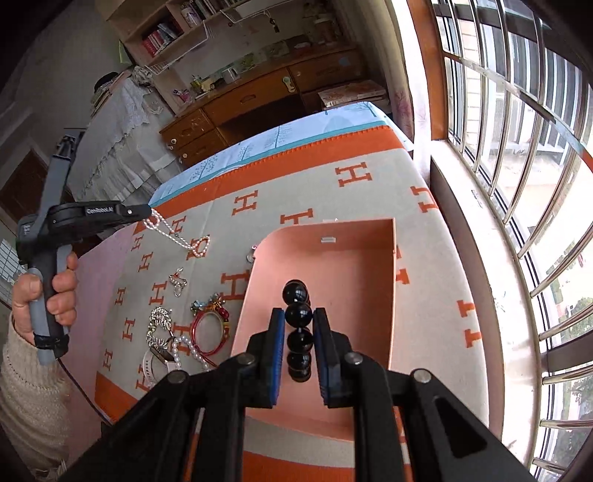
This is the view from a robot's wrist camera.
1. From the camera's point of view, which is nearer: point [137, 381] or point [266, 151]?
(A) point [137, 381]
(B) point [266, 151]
A
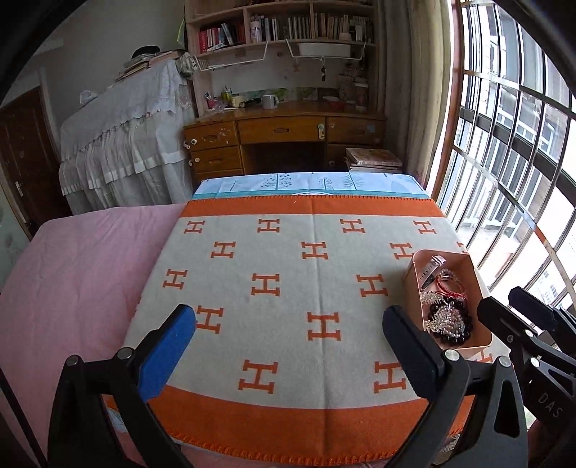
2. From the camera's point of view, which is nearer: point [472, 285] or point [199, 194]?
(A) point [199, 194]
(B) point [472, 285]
B
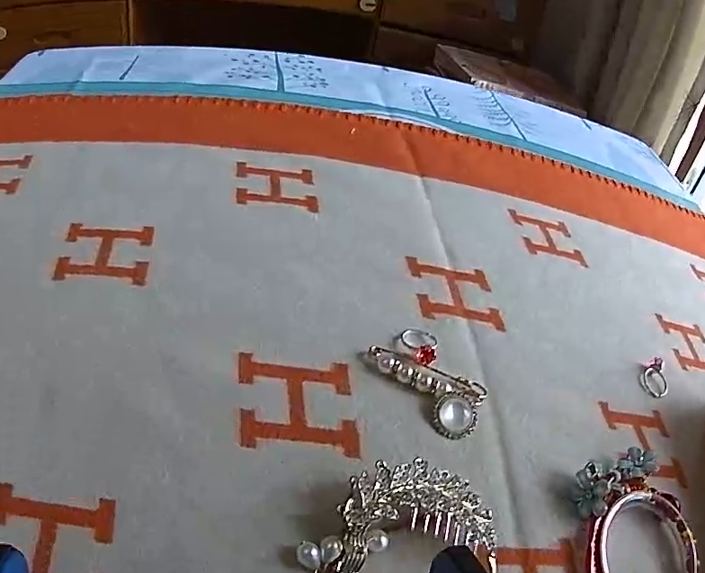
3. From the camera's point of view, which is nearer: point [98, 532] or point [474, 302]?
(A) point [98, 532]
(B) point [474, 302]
A
